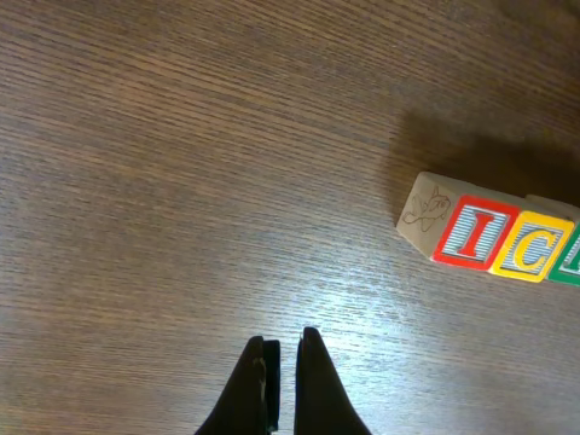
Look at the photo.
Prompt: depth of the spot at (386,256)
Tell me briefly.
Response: Depth: 19.1 cm.

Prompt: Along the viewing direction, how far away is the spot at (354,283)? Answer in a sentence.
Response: The depth is 19.3 cm.

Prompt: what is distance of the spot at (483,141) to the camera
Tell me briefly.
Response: Approximately 17.8 cm.

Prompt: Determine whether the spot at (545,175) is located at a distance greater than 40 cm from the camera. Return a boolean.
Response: false

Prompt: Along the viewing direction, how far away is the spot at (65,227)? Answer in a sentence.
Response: It's 15.1 cm away.

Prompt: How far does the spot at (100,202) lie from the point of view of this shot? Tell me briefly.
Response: Around 15.0 cm.

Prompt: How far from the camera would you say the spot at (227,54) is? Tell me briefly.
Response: Approximately 14.0 cm.

